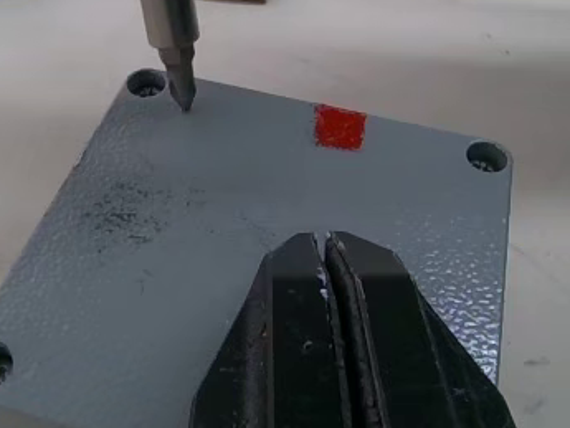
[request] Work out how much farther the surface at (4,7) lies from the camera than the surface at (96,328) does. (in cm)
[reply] about 12.2 centimetres
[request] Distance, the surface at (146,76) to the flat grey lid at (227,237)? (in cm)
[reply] about 4.1 centimetres
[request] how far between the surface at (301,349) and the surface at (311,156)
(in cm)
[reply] about 5.3 centimetres
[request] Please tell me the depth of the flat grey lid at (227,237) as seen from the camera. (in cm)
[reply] about 10.5 centimetres
